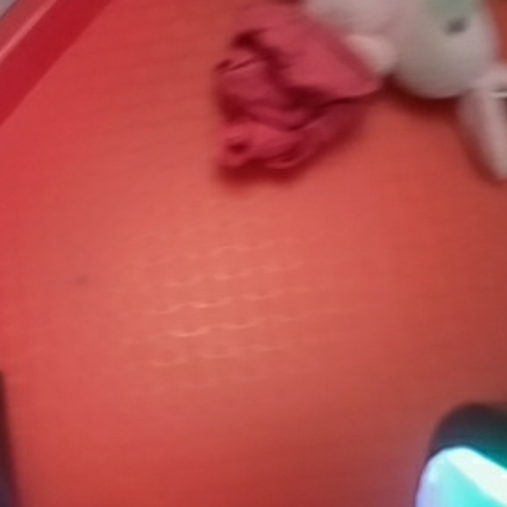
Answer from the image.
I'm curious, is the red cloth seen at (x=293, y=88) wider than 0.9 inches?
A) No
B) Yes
B) Yes
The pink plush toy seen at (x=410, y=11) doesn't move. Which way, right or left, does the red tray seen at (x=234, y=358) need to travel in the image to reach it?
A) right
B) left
A) right
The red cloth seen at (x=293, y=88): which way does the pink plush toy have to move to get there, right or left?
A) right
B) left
B) left
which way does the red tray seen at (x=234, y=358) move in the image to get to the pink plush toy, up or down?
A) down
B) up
B) up
